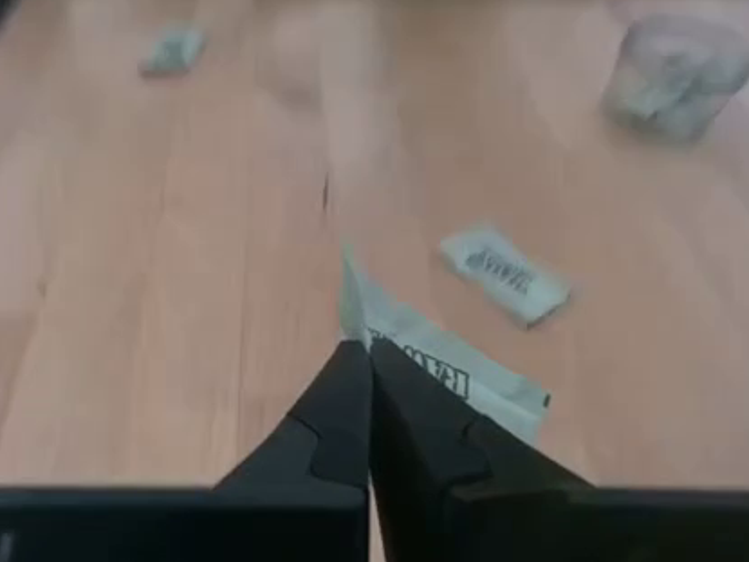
Question: How long is the light green Stevia packet at pixel (x=524, y=288) in actual size?
Answer: ~6.1 cm

